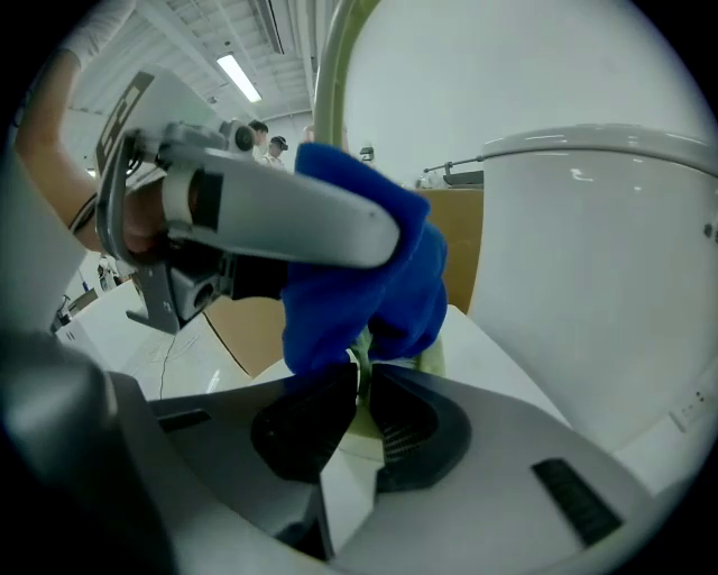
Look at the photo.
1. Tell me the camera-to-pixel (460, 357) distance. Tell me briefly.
21 cm or so.
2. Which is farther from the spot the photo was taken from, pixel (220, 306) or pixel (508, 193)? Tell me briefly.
That would be pixel (220, 306).
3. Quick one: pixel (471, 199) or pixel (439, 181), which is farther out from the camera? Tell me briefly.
Pixel (439, 181) sits farther back.
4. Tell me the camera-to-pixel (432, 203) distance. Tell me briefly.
Depth: 32 cm.
